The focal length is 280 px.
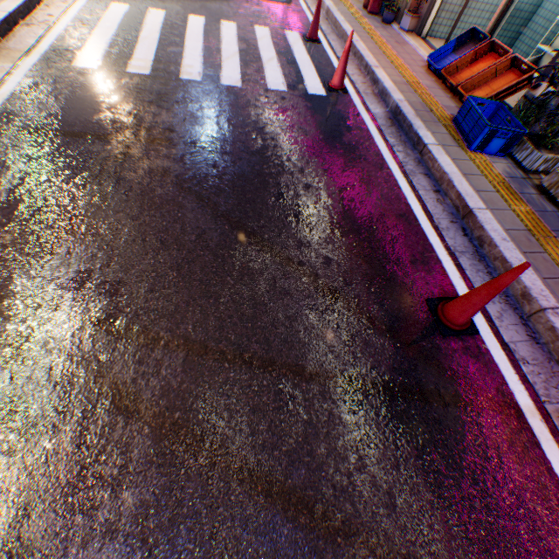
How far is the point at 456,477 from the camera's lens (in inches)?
76.8

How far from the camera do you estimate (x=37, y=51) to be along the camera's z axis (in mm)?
4301

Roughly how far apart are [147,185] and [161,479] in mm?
2730

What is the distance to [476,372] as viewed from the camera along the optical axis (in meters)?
2.43

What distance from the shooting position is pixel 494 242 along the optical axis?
3.14m

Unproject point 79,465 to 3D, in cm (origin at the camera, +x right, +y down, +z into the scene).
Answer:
(-120, 111, 167)

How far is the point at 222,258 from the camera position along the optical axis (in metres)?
2.68

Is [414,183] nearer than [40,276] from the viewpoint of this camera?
No

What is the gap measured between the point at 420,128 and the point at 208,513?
5.37 m

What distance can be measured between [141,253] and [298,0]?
1025 cm

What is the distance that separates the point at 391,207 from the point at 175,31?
5737 millimetres

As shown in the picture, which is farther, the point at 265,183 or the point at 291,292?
the point at 265,183

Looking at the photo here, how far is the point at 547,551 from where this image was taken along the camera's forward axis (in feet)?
5.89

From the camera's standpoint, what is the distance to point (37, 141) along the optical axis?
3.18m

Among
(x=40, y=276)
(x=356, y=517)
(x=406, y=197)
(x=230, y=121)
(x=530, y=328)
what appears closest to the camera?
(x=356, y=517)

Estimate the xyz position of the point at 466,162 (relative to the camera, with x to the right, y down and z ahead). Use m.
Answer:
(2.72, -1.71, 4.06)

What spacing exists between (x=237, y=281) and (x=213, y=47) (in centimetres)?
547

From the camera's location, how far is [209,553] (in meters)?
1.55

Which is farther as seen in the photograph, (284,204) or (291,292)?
(284,204)

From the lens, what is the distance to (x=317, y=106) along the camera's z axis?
477cm

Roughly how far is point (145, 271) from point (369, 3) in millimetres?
10143

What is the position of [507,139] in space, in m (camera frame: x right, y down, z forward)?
(3.32, -2.04, 4.06)

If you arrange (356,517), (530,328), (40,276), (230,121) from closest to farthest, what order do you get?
(356,517) → (40,276) → (530,328) → (230,121)
